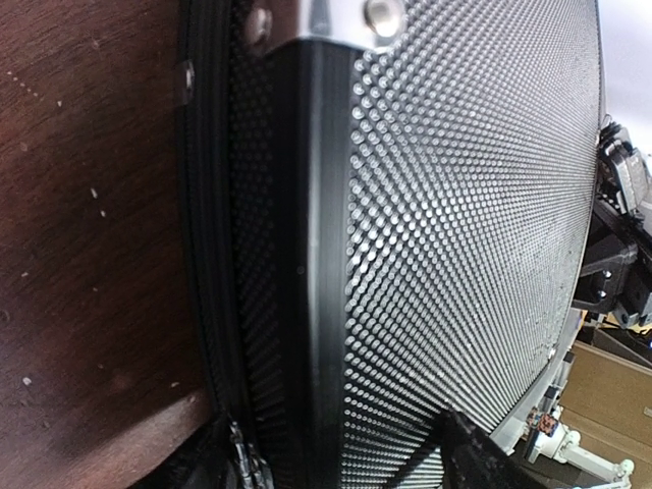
How far into the scene is point <159, 417>, counting from the camera? Use metres. Tell me briefly. Answer: Roughly 0.097 m from the viewpoint.
How far into the scene is point <583, 399>, counting from the camera? Use metres. Tell me briefly. Answer: Roughly 2.053 m from the viewpoint.
How far into the scene is point <443, 266>, counting from the camera? Use metres. Tell me briefly. Answer: Roughly 0.080 m from the viewpoint.
How far into the scene is point <416, 258>, counting from the camera? Use metres. Tell me briefly. Answer: Roughly 0.073 m from the viewpoint.
How far into the scene is point <282, 333>, counting from the camera? Use metres. Tell me briefly. Answer: Roughly 0.063 m from the viewpoint.
